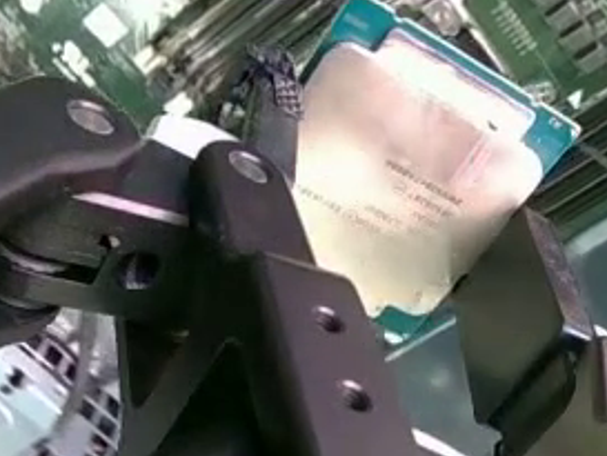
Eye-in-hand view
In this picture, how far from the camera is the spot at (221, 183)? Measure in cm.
I'd say 11.0 cm.
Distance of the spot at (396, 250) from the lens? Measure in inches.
Around 6.3 in.
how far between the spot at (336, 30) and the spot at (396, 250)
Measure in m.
About 0.041 m, straight-line.
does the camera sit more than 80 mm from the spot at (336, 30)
Yes.
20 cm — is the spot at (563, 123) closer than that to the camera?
Yes.
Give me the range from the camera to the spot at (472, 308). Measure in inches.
It's roughly 6.2 in from the lens.
